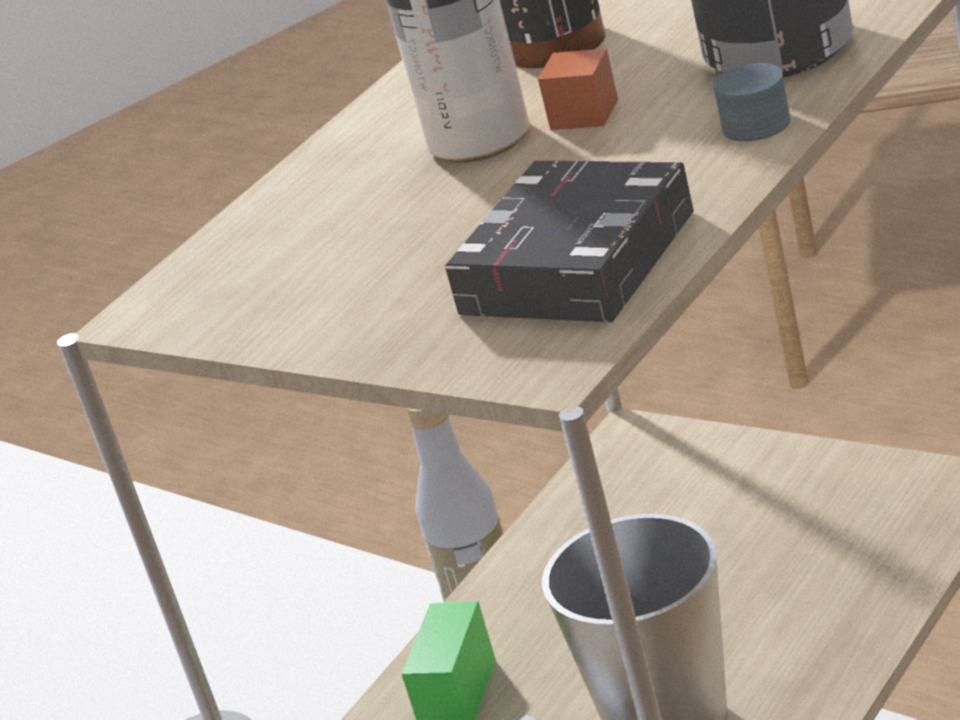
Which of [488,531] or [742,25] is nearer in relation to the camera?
[742,25]

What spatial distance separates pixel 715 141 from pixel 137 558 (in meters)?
1.091

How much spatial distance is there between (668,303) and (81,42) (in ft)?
13.133

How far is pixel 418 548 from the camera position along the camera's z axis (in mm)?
3317

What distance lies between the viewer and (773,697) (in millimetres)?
1239

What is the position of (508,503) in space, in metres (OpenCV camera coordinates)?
(0.041, 0.205, 3.360)

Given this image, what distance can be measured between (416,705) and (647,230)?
0.365 m

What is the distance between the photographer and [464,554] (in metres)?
1.783

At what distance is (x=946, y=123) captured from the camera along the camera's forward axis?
4.027m

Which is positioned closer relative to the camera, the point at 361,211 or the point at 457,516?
the point at 361,211

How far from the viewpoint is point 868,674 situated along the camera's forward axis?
1236 millimetres

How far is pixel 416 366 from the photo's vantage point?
39.47 inches

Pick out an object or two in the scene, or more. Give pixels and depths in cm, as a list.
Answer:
- cup (666, 633): 115.3 cm
- cylinder (752, 102): 109.6 cm

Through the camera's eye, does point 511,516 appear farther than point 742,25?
Yes

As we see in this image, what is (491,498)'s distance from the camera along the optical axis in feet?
5.862

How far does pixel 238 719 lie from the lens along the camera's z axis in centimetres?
160.0

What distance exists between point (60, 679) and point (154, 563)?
835 mm

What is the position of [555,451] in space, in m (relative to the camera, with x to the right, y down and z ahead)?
(0.111, 0.134, 3.446)
